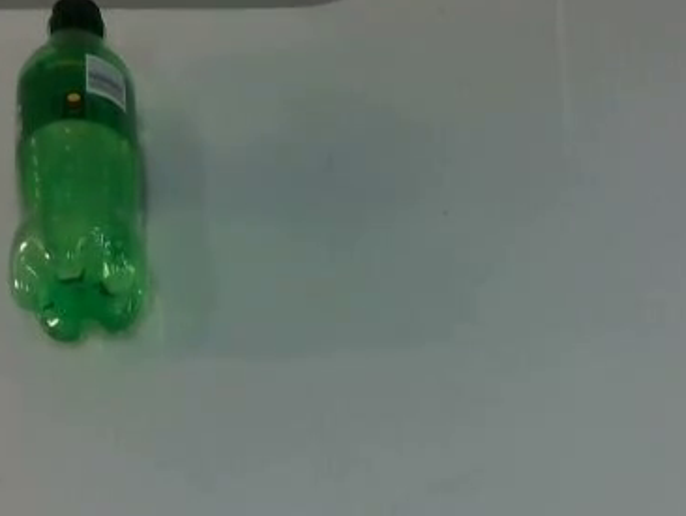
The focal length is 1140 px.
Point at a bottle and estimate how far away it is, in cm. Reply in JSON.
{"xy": [79, 269], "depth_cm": 51.4}
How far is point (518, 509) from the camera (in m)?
0.48
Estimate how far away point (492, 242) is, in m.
0.58
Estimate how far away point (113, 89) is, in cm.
59.0
